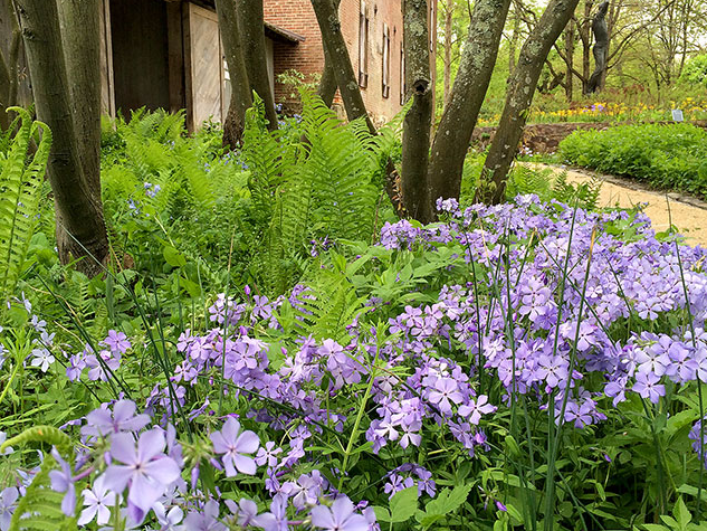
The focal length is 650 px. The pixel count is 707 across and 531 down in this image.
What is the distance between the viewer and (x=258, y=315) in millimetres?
1551

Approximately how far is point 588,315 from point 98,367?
2.90 feet

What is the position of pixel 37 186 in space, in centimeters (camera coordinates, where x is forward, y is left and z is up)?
(180, 89, 22)

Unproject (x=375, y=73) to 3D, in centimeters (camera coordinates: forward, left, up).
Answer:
(2197, -74, 642)

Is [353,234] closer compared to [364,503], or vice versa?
[364,503]

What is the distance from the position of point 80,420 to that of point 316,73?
14.3 metres

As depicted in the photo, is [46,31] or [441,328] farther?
[46,31]

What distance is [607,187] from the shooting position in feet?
29.1

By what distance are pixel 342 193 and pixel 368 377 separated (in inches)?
56.8

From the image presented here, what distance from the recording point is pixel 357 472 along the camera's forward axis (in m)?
1.16

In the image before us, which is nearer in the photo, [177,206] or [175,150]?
[177,206]

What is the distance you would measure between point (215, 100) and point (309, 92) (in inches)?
385

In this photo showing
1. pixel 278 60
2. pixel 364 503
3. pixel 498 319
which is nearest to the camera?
pixel 364 503

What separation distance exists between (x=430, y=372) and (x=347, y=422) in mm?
185

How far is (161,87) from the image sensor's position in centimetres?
1164

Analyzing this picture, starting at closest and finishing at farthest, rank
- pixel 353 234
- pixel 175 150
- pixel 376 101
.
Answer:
pixel 353 234 → pixel 175 150 → pixel 376 101

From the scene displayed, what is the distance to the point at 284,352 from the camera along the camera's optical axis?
121cm

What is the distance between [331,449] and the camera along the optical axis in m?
0.95

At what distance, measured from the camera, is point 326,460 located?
1085 mm

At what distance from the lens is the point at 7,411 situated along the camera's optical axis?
145 cm

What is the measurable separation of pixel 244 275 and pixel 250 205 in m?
0.42

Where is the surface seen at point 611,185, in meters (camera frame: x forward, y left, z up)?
(8.97, -3.48, 1.08)

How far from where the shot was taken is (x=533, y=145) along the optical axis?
1327 centimetres
